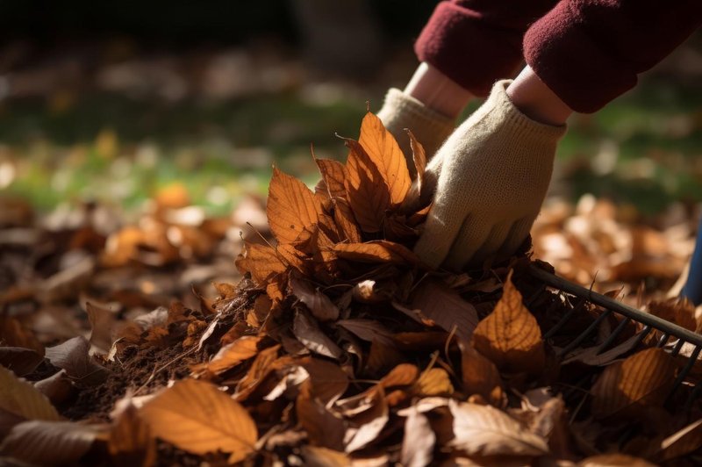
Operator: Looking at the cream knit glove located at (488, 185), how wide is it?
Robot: Around 0.103 m across.
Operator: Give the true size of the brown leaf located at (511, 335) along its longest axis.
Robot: Maybe 0.079 m.
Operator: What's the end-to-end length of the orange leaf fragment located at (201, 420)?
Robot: Somewhere around 0.089 m.
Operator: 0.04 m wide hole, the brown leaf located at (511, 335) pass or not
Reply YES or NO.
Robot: NO
